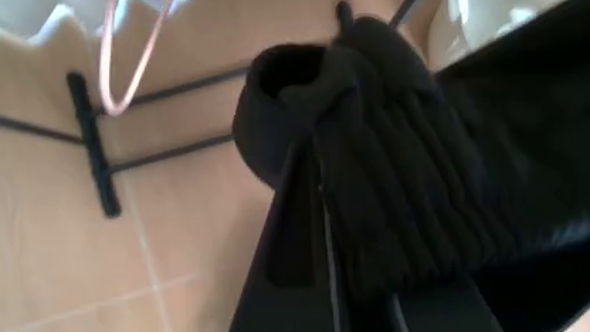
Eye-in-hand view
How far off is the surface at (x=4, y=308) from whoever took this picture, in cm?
Roughly 121.6 centimeters
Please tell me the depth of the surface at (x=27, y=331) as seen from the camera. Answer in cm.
Roughly 121.4 centimeters
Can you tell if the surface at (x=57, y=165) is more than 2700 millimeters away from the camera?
No
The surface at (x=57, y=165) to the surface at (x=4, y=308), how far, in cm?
Roughly 39.6 centimeters
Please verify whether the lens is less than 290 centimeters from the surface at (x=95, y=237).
Yes
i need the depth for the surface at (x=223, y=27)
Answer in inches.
Roughly 51.0 inches
